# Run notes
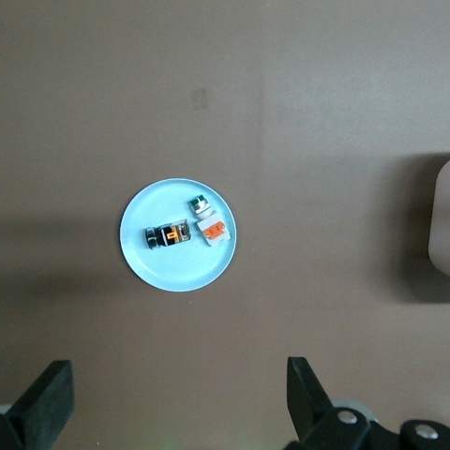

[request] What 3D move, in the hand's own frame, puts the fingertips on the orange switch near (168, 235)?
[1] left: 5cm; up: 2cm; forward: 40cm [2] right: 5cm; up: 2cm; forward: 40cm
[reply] [1] left: 5cm; up: 2cm; forward: 40cm
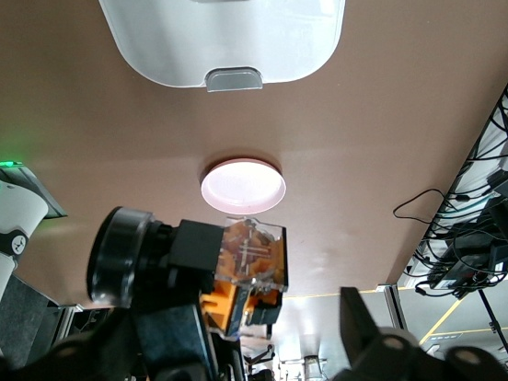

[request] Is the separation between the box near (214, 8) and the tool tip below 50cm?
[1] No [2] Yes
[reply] [2] Yes
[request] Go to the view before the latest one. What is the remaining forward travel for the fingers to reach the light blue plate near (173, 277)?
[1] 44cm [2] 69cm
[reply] [1] 44cm
